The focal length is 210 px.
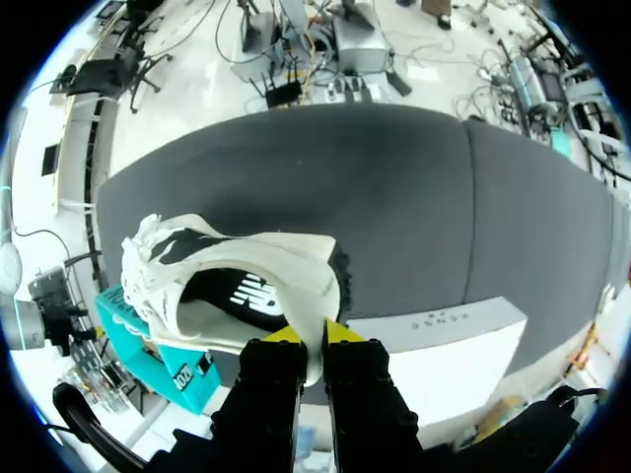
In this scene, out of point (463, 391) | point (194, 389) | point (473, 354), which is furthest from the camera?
point (194, 389)

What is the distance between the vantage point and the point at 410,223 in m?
0.33

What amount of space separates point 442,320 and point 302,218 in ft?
1.04

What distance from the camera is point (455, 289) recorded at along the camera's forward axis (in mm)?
335

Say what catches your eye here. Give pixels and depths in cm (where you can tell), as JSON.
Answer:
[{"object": "white shoebox", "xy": [444, 345], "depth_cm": 25.2}, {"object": "shoe", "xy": [228, 286]}]

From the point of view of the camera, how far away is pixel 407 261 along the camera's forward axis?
0.34 metres

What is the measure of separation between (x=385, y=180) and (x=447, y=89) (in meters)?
1.20

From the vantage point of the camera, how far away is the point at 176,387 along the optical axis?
417mm

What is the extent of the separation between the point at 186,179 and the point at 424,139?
478 millimetres

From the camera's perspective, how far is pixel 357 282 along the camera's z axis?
0.36 m

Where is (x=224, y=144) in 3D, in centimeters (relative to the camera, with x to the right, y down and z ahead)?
(-18.1, -19.2, 34.9)

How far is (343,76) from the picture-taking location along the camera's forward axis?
81.2 cm

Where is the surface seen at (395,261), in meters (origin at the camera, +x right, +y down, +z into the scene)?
(0.139, 0.034, 0.345)

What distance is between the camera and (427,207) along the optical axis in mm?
319

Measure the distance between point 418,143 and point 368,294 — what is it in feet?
0.93

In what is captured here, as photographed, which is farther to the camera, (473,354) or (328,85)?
(328,85)

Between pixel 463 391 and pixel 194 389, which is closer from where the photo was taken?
pixel 463 391

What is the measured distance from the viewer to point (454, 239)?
0.32 m
